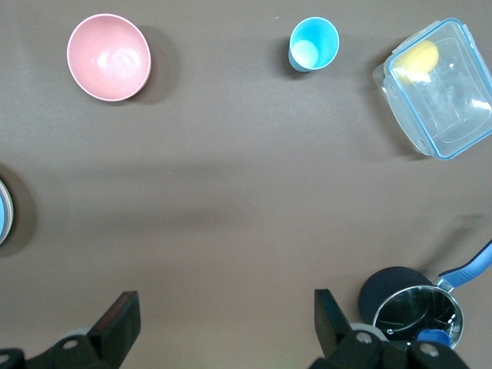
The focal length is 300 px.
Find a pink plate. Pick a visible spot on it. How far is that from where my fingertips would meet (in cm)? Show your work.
Where the fingertips would meet: at (228, 294), depth ≈ 16.4 cm
Pink plate: at (108, 53), depth ≈ 51.8 cm
Forward = object depth - fingertip depth = 51.8 - 16.4 = 35.4 cm
Right of the fingertips ≈ -23.3 cm
Down from the fingertips ≈ -29.2 cm
Straight-line distance = √(forward² + right² + down²) = √(35.4² + (-23.3)² + (-29.2)²) = 51.5 cm
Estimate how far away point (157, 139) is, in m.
0.56
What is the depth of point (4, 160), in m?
0.56
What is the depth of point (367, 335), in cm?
10.4
